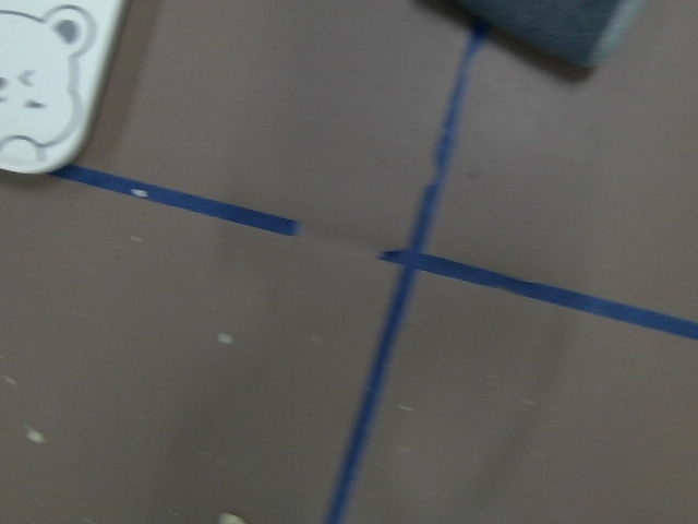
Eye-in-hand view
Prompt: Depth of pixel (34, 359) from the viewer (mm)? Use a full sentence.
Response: Looking through the camera, pixel (34, 359) is about 310 mm away.

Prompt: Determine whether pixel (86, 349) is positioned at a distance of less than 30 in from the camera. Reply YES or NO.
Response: YES.

